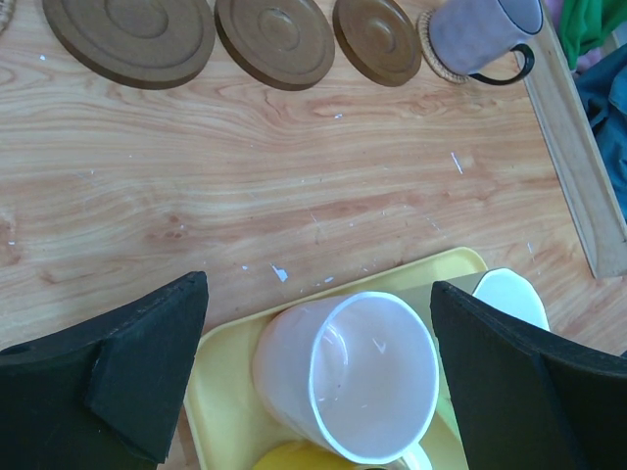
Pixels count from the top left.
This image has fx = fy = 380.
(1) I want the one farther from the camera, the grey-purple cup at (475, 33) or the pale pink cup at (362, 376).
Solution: I think the grey-purple cup.
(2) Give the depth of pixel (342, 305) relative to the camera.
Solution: Maybe 20.0 centimetres.
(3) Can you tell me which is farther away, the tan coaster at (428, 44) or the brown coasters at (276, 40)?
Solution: The tan coaster lies farther out.
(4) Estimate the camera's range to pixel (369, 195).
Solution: Maybe 34.9 centimetres.
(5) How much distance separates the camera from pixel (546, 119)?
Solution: The camera is 53.4 centimetres from pixel (546, 119).
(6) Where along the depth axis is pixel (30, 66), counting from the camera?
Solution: Close to 23.3 centimetres.
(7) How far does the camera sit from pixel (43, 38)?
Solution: It's about 24.0 centimetres away.
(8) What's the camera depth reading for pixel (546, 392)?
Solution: 7.3 centimetres from the camera.
